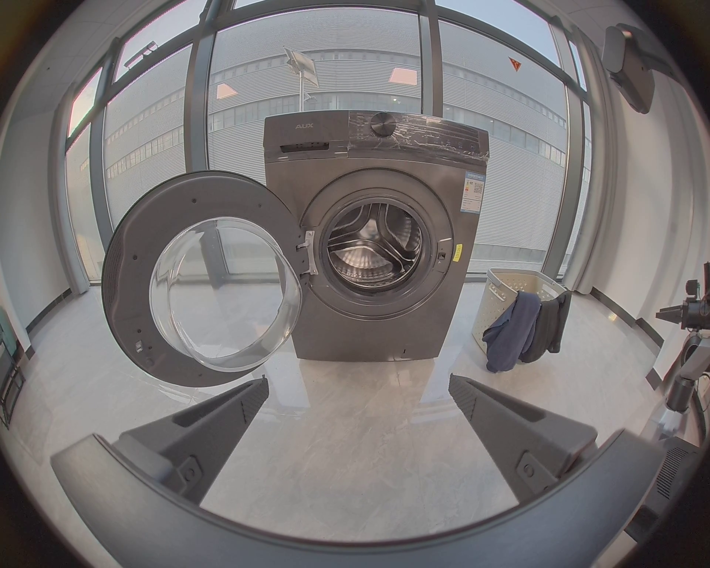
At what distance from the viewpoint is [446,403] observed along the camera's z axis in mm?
578

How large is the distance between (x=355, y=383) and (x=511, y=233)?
5.434 feet

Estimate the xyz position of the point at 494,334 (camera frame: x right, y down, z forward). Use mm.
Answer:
(553, 202, 646)

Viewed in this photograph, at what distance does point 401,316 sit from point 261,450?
2.038ft

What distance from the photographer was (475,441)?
0.44m

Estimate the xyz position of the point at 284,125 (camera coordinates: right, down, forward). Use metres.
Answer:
(-0.169, -0.379, 0.365)

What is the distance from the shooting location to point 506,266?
4.760 ft

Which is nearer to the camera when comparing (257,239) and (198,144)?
(257,239)

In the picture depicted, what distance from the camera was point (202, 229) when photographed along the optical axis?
26.8 centimetres

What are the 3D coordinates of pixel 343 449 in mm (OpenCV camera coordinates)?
(-33, 488, 458)

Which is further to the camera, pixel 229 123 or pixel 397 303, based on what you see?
pixel 229 123

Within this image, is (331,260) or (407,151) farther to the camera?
(331,260)

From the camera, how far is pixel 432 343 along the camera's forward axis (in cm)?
70.4

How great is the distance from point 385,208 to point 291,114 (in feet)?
1.12

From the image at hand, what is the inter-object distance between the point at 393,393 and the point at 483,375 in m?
0.40

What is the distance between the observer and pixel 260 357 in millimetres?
382

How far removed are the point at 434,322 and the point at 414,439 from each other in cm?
39.5

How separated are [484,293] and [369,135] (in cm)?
78.9

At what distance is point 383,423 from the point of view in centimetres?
53.2

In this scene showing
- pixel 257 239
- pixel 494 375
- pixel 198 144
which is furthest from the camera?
pixel 198 144

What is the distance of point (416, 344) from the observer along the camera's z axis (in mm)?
700

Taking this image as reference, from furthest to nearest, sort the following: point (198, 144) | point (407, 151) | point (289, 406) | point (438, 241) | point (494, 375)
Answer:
point (198, 144)
point (494, 375)
point (289, 406)
point (438, 241)
point (407, 151)

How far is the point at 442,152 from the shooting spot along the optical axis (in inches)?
15.40
